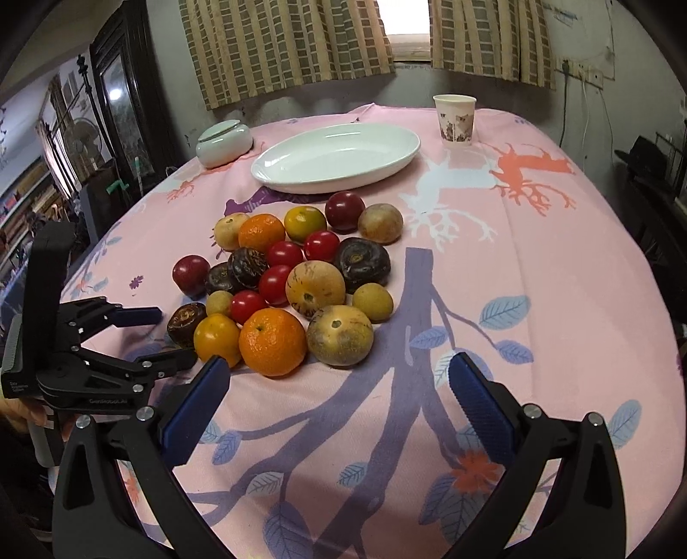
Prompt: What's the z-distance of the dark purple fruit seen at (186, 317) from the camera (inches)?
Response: It's roughly 7.5 in from the lens.

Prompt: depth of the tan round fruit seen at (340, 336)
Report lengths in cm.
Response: It's 15.0 cm away.

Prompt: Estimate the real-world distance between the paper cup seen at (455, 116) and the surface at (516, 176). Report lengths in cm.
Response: Around 14.2 cm, point to point.

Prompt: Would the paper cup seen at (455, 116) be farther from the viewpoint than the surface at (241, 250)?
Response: Yes

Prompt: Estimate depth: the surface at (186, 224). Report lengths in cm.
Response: Its depth is about 35.0 cm.

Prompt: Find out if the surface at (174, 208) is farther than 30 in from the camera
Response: No

